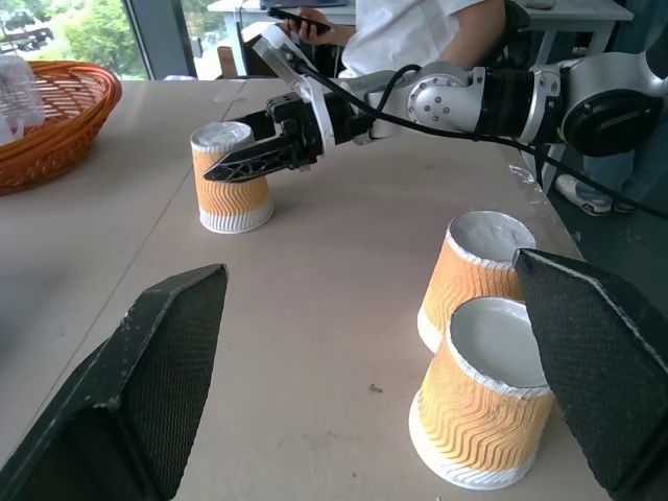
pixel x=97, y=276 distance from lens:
33.9 cm.
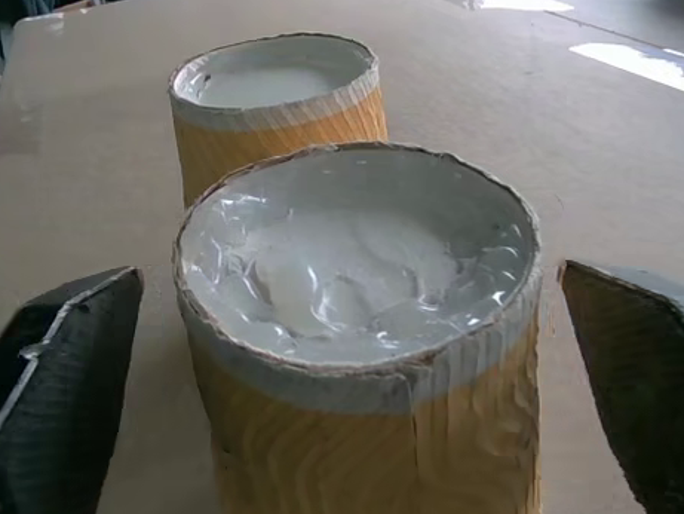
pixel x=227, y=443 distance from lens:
8.6 cm.
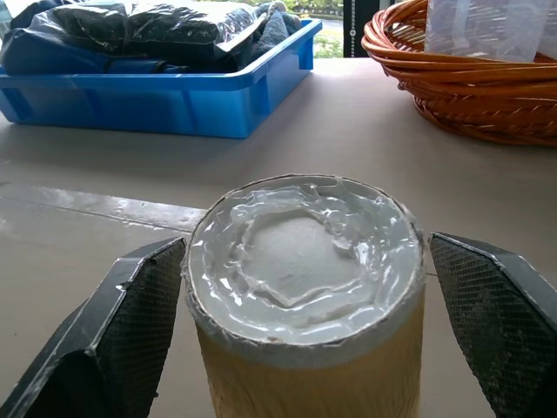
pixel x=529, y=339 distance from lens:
6.0 cm.
